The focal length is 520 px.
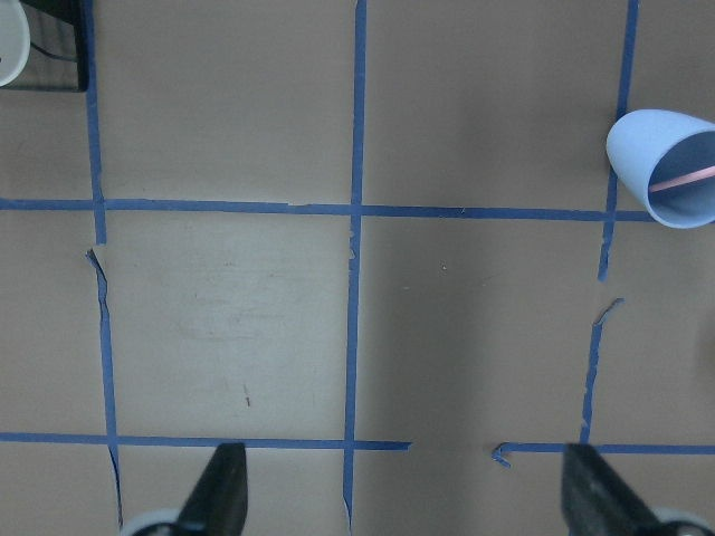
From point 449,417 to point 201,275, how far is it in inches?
11.17

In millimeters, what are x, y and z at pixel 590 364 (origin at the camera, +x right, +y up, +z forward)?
(229, -94, 517)

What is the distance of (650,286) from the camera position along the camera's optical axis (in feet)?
1.65

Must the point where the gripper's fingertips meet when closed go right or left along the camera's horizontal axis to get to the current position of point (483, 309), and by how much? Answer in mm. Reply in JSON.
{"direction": "right", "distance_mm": 107}

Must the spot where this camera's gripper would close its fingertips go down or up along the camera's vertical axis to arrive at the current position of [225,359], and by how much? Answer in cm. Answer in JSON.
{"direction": "down", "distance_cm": 3.1}

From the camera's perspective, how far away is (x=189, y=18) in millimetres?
456

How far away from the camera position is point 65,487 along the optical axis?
21.09 inches

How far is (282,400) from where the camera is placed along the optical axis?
521 mm

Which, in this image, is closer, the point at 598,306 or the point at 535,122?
the point at 535,122

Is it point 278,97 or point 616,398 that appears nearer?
point 278,97

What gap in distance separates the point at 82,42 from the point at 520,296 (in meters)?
0.46

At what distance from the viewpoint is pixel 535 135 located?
1.565ft

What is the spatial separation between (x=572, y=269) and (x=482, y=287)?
88 millimetres

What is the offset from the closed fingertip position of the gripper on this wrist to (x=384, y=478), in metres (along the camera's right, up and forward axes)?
(0.013, -0.159, 0.376)

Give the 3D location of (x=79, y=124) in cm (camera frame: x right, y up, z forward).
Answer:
(-25.6, 13.3, 47.1)

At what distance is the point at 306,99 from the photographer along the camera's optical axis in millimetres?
470

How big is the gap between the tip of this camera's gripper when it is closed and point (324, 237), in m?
0.35

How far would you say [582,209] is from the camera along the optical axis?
1.605ft

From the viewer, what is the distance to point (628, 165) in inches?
16.97

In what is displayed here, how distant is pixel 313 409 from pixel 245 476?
1.272 feet

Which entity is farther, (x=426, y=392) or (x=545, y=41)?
(x=426, y=392)

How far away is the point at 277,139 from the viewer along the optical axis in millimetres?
476

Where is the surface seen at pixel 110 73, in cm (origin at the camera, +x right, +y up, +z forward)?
(-22.5, 17.7, 46.4)

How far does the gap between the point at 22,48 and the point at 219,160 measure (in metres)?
0.17

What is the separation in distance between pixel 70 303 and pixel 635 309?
549mm
